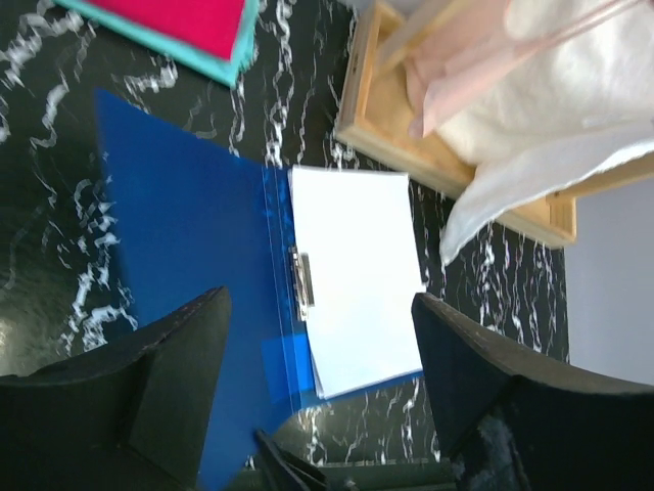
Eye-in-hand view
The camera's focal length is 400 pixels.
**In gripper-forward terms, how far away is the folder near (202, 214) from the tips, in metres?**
Around 0.254 m.

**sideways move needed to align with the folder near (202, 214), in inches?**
Left: 5.9 in.

